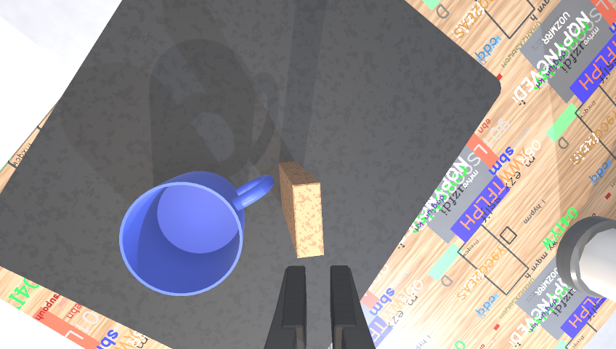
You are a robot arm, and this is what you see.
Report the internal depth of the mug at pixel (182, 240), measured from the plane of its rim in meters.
Approximately 0.07m.

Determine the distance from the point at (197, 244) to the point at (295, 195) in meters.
Approximately 0.16m.

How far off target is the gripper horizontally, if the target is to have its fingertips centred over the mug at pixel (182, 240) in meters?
Approximately 0.08m.

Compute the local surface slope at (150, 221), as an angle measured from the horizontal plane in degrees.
Approximately 88 deg.

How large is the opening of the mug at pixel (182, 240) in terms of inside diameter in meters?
Approximately 0.08m.

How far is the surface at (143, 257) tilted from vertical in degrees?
Approximately 0 deg.

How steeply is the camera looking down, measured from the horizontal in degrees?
Approximately 78 deg.

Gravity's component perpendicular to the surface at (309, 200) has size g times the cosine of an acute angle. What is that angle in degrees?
Approximately 0 deg.

